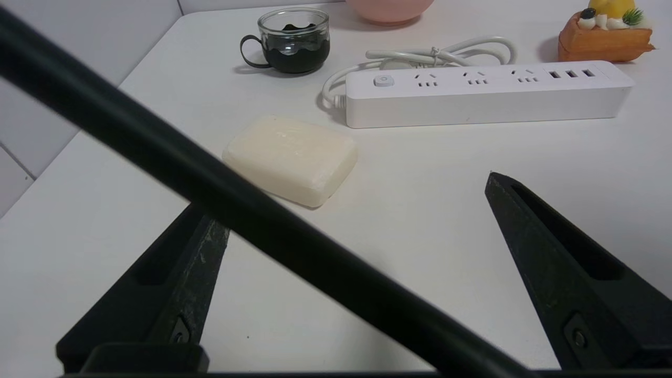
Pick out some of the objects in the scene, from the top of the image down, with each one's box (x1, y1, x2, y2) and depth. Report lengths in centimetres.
cake-shaped planter: [558, 0, 655, 62], 33.4 cm
glass cup: [240, 7, 330, 74], 34.7 cm
white power strip: [346, 61, 634, 128], 27.2 cm
white soap bar: [223, 116, 357, 207], 23.8 cm

